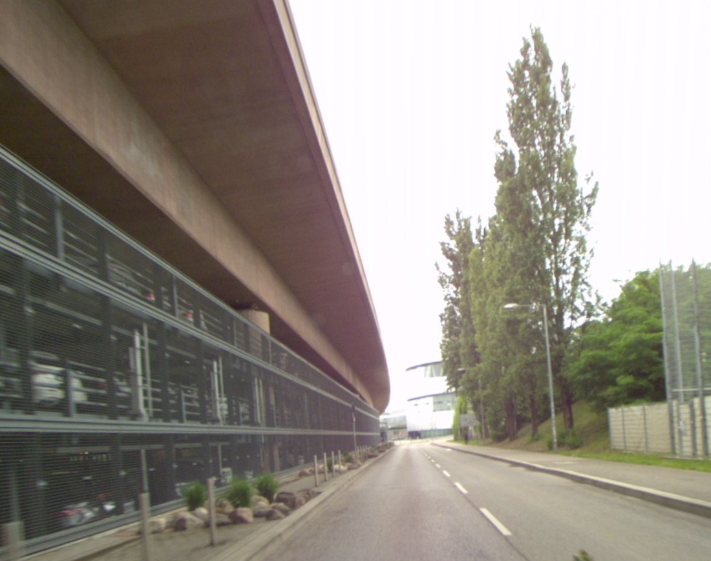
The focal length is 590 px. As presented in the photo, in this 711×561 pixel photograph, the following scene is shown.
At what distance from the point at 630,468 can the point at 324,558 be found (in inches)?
558

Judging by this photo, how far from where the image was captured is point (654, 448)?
2221 cm

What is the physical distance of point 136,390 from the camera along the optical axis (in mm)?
12662

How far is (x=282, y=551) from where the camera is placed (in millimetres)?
7989

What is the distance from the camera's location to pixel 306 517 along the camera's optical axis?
10424 millimetres

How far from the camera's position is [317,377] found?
116 ft

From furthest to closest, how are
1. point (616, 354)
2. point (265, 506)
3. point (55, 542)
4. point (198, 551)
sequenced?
1. point (616, 354)
2. point (265, 506)
3. point (55, 542)
4. point (198, 551)

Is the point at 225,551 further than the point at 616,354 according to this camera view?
No

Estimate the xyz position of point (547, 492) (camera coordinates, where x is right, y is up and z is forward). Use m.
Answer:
(4.89, -5.21, 13.76)

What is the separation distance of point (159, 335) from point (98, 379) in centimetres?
301

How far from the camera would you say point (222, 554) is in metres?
7.57

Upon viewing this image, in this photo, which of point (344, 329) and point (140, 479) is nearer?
point (140, 479)

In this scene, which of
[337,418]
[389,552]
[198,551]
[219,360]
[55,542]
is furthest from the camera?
[337,418]

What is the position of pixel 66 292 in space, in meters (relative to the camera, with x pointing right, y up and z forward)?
(-4.88, -0.29, 10.94)

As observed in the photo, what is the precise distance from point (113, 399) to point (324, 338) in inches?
1335

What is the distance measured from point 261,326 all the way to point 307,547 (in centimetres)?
1928

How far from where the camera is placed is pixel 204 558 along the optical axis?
291 inches

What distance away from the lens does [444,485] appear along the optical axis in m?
16.9

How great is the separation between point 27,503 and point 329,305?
3072 cm

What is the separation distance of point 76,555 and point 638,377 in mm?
28286

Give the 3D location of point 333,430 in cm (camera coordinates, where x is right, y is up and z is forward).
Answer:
(-147, -1021, 3988)

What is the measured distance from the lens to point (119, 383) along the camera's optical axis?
11.8 meters

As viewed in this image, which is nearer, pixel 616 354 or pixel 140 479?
pixel 140 479
